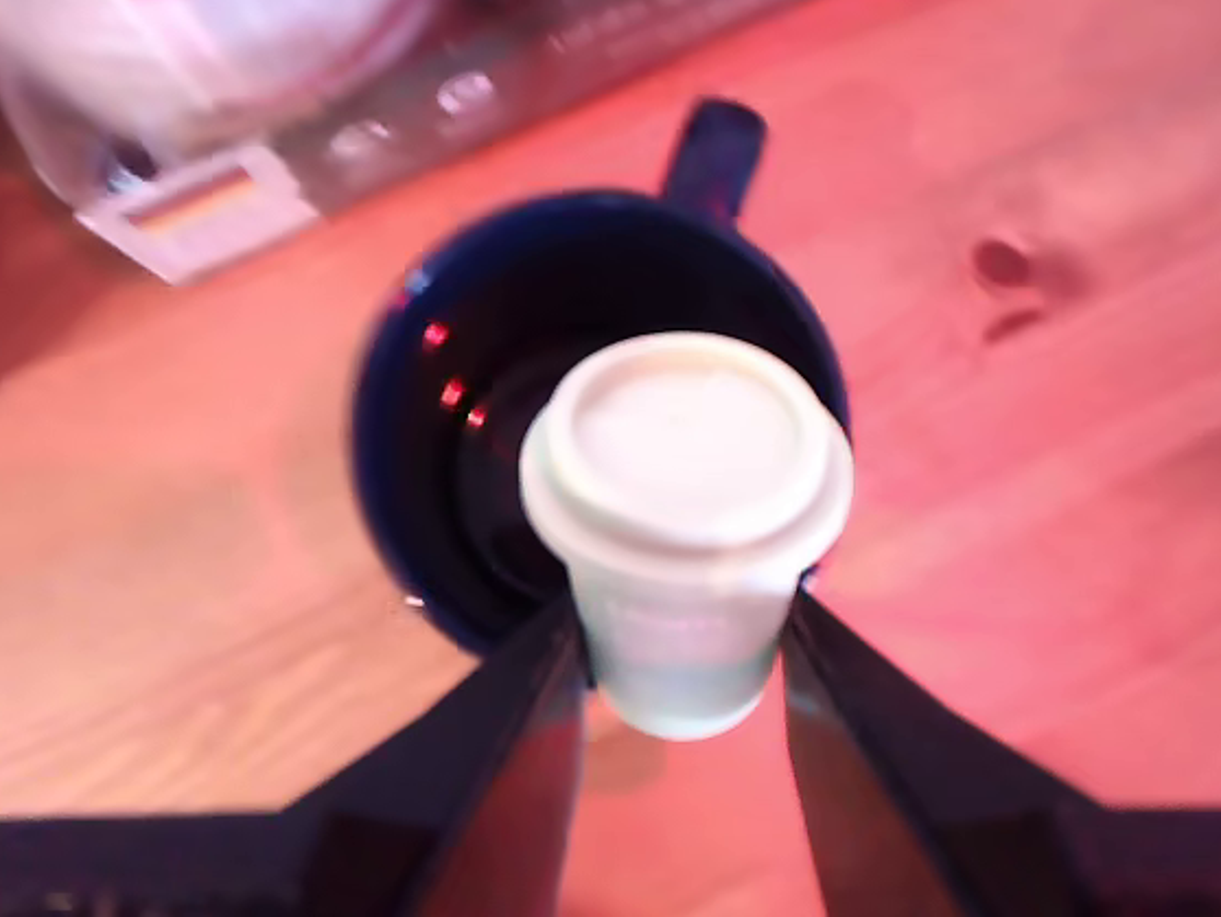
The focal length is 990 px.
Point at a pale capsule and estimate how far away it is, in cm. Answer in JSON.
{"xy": [685, 524], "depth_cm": 9.2}
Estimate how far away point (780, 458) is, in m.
0.10
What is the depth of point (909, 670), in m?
0.24
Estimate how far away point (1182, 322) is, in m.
0.26
